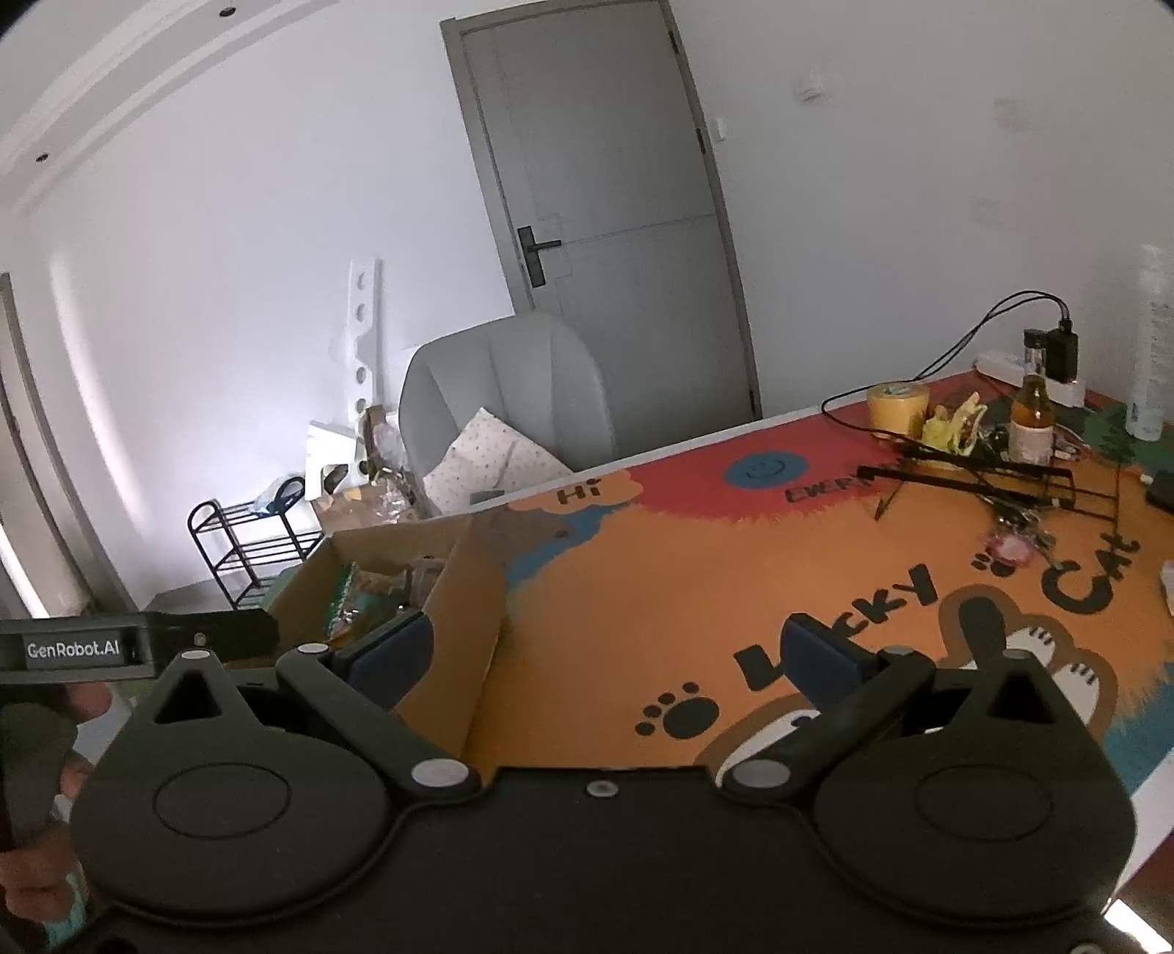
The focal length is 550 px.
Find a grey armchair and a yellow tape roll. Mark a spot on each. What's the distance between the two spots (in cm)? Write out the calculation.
Grey armchair: pixel (527, 369), depth ≈ 121.9 cm
Yellow tape roll: pixel (899, 405), depth ≈ 55.5 cm
Offset across the image ≈ 53.5 cm
Depth offset = 121.9 - 55.5 = 66.4 cm
Total distance = sqrt(offset across the image^2 + depth offset^2) = sqrt(53.5^2 + 66.4^2) = 85.3 cm
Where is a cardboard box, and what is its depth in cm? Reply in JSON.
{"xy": [467, 604], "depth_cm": 37.4}
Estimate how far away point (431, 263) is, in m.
1.84
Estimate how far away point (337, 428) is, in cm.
182.2
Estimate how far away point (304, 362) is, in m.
1.88
